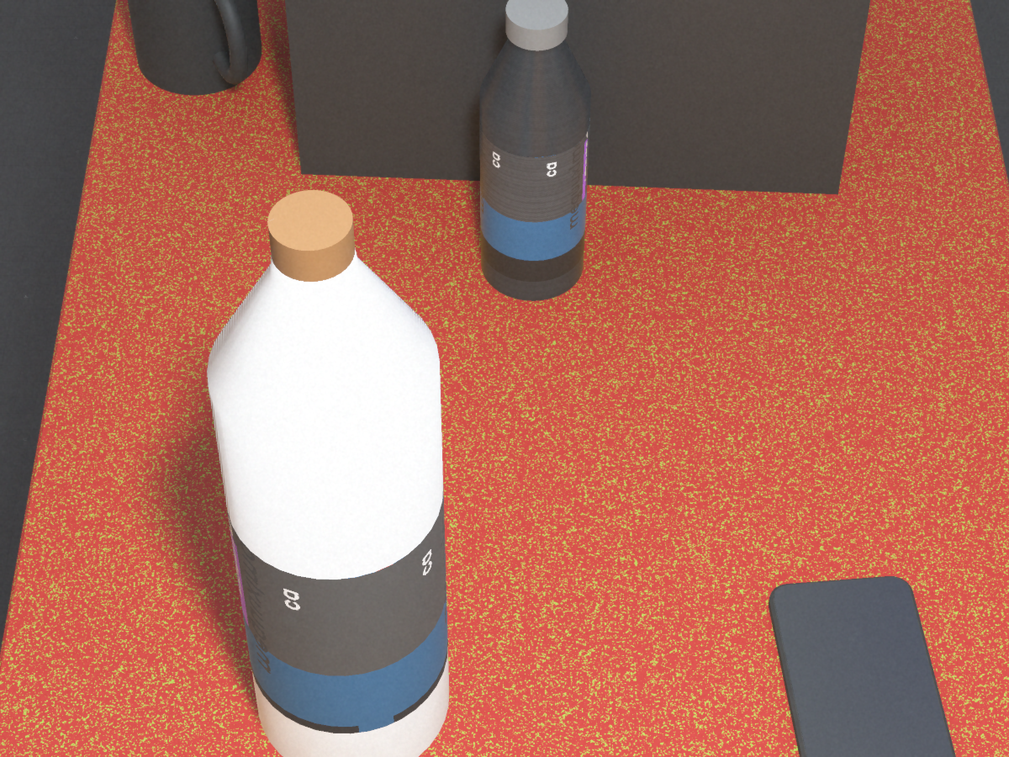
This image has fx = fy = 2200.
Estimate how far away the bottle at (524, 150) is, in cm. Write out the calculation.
True size: about 5.4 cm
Opposite edges: (480, 150), (588, 150)
Apparent size = 588 - 480 = 108 px
Distance = focal length * true size / apparent size = 2200 * 5.4 / 108 = 110.0 cm
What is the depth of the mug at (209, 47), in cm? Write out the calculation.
True size: about 7.3 cm
Opposite edges: (135, 47), (261, 47)
Apparent size = 261 - 135 = 126 px
Distance = focal length * true size / apparent size = 2200 * 7.3 / 126 = 127.5 cm
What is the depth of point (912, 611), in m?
1.03
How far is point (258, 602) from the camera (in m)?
0.90
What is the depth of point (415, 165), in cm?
122.2
